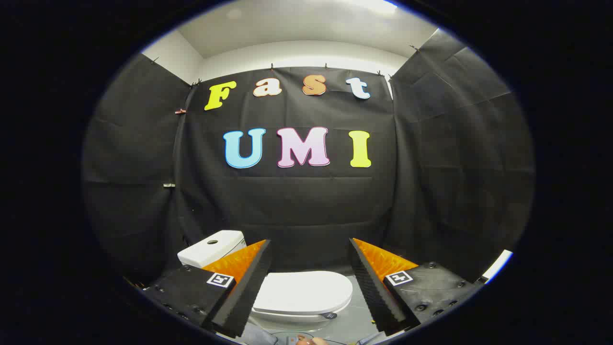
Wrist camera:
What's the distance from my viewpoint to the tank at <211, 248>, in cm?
~39.9 cm.
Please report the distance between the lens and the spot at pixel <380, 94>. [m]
~1.155 m.
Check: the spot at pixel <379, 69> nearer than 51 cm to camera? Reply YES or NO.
NO.
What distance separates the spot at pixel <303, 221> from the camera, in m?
~0.955 m.
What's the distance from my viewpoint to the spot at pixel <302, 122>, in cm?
~106.9 cm.
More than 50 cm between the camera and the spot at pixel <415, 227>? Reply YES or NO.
YES.
